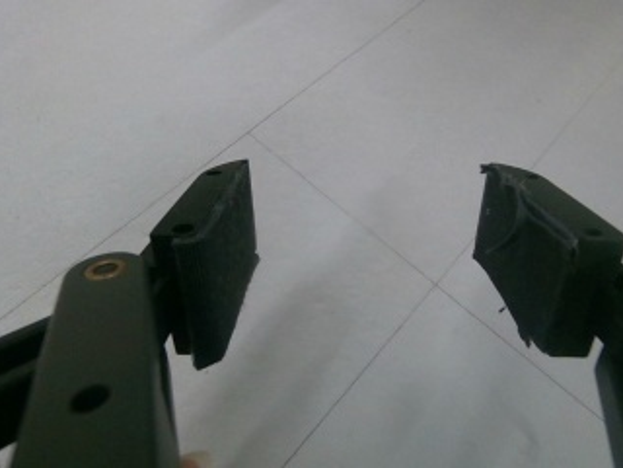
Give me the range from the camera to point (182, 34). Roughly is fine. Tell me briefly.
Looks like 19 cm.
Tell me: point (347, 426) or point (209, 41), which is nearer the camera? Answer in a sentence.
Point (347, 426) sits closer.
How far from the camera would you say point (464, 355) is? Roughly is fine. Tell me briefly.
Depth: 13 cm.
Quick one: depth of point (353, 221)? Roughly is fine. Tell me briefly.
Somewhere near 15 cm.
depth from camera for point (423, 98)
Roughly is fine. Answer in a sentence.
It's roughly 18 cm from the lens.
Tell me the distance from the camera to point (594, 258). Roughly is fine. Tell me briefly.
7 cm.
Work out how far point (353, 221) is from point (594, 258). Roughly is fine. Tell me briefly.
Close to 9 cm.
